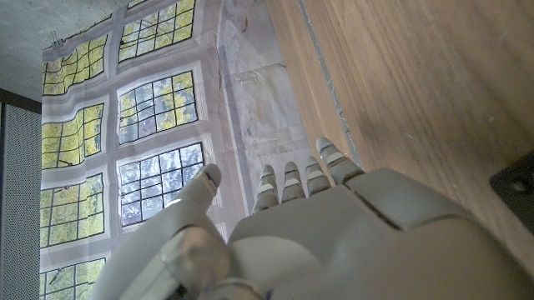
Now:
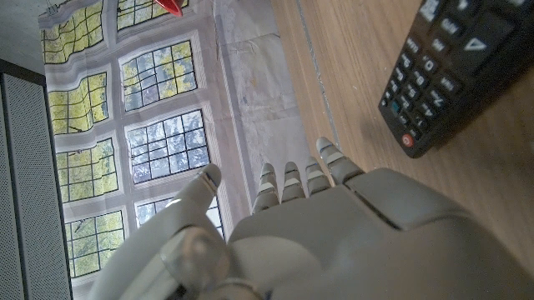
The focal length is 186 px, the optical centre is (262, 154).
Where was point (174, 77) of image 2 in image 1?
[174, 109]
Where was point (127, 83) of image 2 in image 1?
[123, 115]
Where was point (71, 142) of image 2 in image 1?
[59, 177]
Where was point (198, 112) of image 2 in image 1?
[197, 146]
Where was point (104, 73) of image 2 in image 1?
[101, 105]
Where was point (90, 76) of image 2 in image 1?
[86, 107]
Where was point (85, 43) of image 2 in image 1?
[85, 75]
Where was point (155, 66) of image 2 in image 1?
[154, 97]
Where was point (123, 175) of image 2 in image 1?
[111, 216]
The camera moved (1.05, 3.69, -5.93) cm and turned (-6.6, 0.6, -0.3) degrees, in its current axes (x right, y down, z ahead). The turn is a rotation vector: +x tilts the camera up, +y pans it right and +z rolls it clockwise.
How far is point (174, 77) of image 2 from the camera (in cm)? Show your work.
Same point in image 1: (174, 109)
Lens distortion: small, but non-square pixels can throw off triangulation
Depth by eye ≈ 60.8 cm
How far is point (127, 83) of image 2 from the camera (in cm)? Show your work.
Same point in image 1: (123, 115)
Lens distortion: small, but non-square pixels can throw off triangulation
Depth by eye ≈ 63.9 cm
